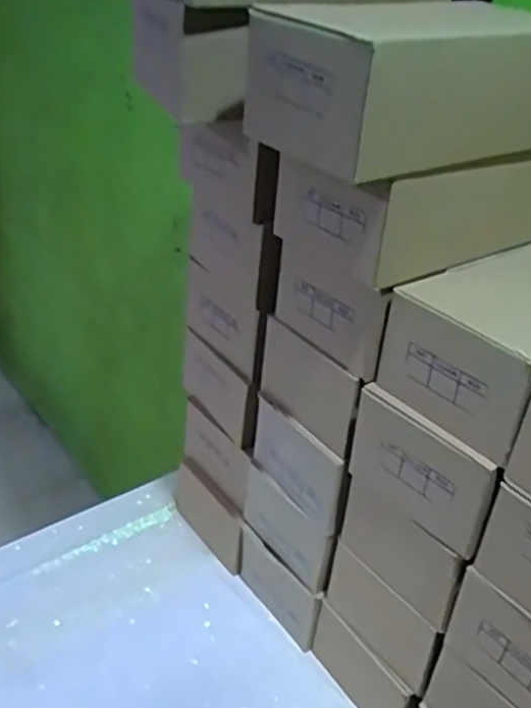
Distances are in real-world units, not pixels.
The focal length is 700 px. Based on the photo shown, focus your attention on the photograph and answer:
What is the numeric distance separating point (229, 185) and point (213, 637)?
55.2 cm

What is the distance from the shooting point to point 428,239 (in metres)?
0.592

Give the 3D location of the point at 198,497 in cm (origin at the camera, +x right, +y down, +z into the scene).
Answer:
(-9.6, 20.5, 100.8)

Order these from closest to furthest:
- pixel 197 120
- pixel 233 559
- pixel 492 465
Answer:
pixel 492 465 < pixel 197 120 < pixel 233 559

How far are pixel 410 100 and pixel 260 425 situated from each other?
432mm

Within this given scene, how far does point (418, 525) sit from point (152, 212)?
1.057m

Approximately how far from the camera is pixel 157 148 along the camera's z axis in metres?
1.326

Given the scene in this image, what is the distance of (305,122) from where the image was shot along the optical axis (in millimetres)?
533

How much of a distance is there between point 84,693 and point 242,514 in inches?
10.48

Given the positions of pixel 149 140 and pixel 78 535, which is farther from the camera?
pixel 149 140

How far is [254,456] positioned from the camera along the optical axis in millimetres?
841

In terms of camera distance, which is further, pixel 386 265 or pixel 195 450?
pixel 195 450

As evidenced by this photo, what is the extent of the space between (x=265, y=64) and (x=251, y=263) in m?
0.237

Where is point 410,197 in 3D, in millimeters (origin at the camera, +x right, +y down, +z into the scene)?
(114, -123, 551)

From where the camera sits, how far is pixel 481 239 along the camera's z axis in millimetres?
649

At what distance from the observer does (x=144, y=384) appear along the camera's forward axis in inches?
78.06

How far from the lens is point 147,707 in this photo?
767mm

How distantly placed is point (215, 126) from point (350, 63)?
18.3 centimetres

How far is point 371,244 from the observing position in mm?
565

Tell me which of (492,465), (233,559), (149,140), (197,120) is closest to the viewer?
(492,465)

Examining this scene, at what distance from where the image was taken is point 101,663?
31.87 inches

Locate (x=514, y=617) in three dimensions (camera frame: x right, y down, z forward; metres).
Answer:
(0.204, 0.216, 0.581)

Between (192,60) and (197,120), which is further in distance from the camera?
(197,120)
